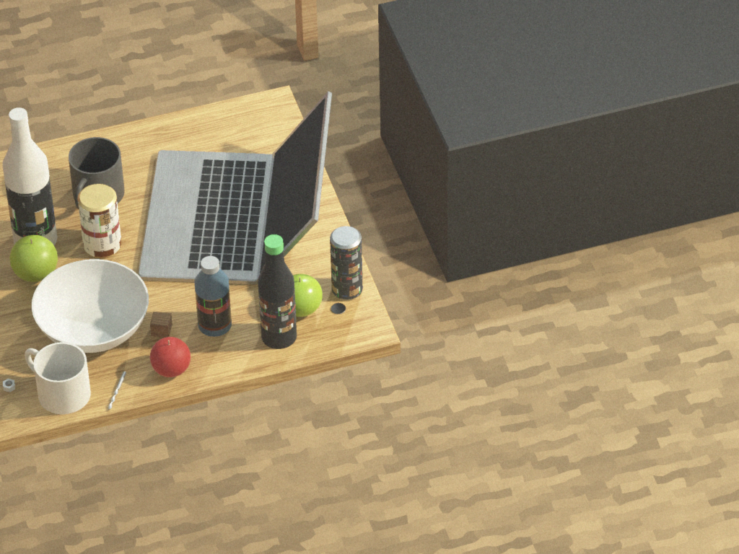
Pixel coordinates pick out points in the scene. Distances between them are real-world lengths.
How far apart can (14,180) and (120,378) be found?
386 millimetres

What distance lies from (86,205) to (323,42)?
1790 millimetres

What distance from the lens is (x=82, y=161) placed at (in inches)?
213.11

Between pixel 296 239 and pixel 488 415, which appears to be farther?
pixel 488 415

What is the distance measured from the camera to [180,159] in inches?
214.82

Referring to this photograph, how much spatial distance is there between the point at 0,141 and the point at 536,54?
1.231 m

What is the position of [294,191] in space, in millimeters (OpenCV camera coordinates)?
(-128, -146, 5274)

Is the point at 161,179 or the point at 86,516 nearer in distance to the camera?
the point at 161,179

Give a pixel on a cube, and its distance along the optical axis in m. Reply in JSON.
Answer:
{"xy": [161, 324], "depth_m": 5.165}

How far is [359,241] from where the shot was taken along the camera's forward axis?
5149 mm

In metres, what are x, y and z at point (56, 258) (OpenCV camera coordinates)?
(-0.533, -0.031, 5.256)

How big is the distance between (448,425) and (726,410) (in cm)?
55.8

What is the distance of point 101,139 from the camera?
5384mm

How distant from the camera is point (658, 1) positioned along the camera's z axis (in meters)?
6.423

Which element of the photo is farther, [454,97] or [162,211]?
[454,97]

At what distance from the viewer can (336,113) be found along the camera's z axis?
6774 mm

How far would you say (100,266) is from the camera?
17.143 ft

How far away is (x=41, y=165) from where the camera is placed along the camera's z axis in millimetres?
5193
